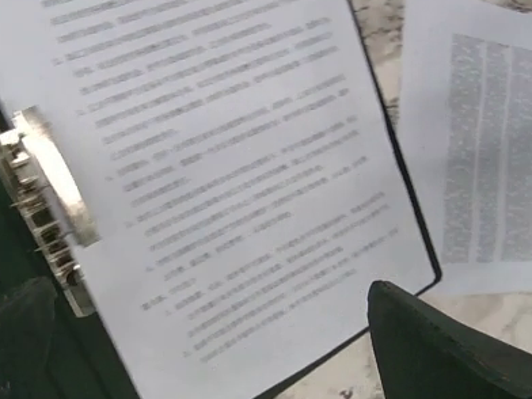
teleop check: sideways distance from claw to the paper at x=508, y=90? In mm, please.

210 millimeters right

how far is the paper at x=508, y=90 in front of gripper along the direction its pointing
In mm, please.

around 246 millimeters

